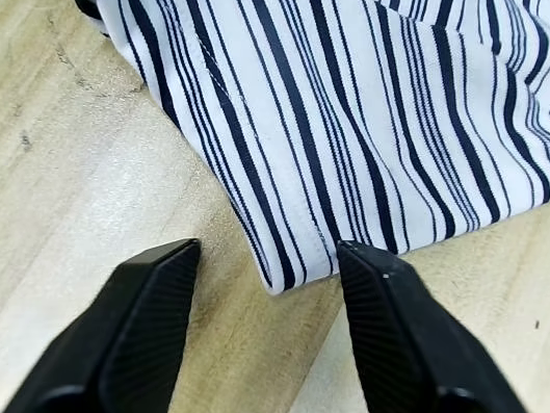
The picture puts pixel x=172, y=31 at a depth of 10.7 centimeters.
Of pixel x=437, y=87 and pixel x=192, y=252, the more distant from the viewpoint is pixel x=437, y=87.
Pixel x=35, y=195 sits 10.2 centimeters from the camera.
